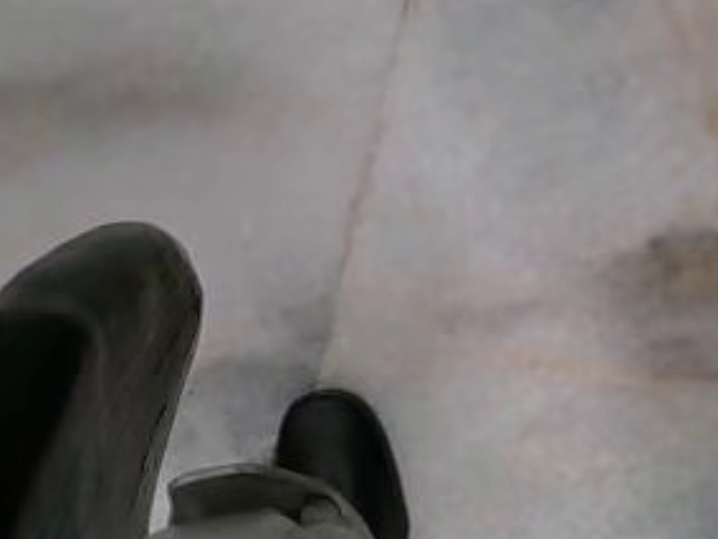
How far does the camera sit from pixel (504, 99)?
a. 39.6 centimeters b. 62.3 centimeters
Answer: b
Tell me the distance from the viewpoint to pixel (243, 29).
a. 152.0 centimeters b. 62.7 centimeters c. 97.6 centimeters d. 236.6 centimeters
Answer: b
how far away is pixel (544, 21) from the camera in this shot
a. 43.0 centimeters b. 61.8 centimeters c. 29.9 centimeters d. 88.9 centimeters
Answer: b
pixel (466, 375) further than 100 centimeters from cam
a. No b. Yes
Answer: a
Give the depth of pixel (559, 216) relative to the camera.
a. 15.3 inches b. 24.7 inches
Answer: b
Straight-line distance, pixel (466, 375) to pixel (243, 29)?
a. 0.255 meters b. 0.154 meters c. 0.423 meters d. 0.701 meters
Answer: a
